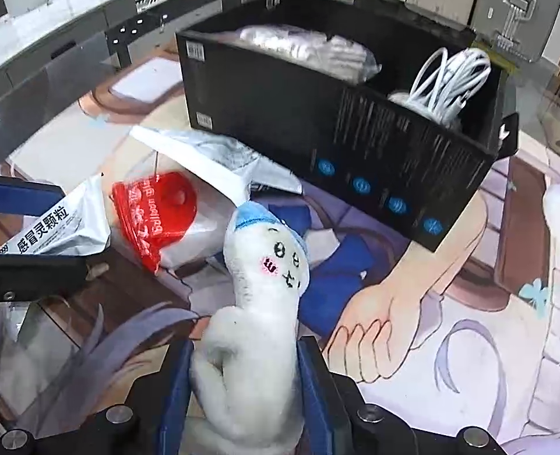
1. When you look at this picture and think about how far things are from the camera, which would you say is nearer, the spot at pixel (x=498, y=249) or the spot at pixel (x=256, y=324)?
spot at pixel (x=256, y=324)
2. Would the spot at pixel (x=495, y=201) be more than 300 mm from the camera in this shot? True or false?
false
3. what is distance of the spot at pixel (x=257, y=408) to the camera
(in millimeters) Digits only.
86
